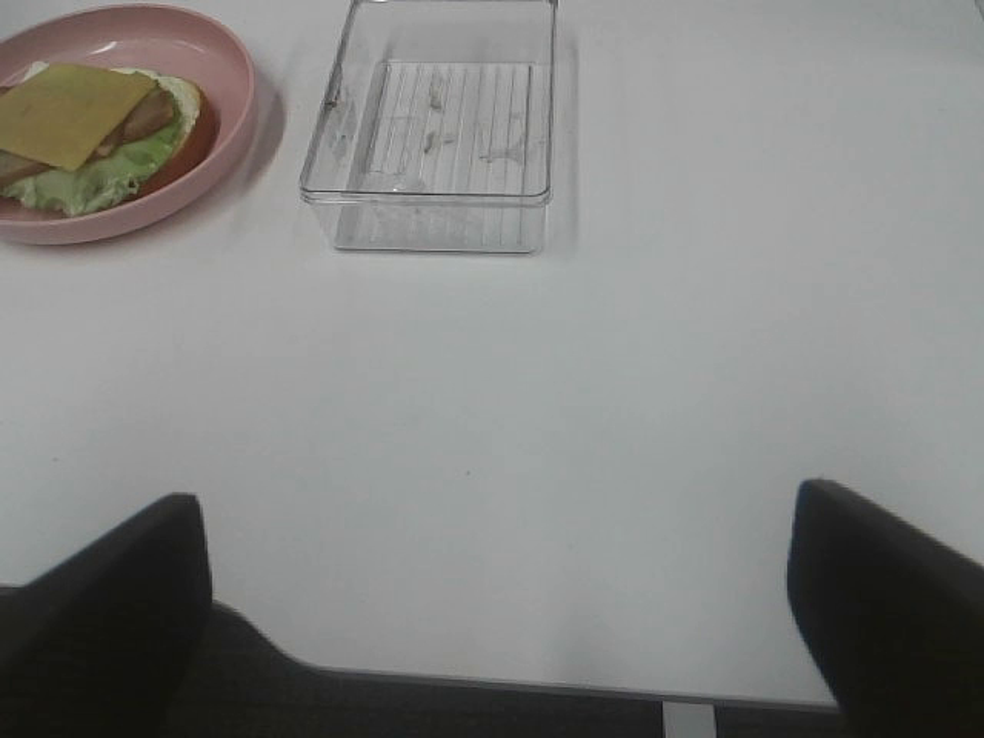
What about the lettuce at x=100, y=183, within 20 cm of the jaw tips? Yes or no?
No
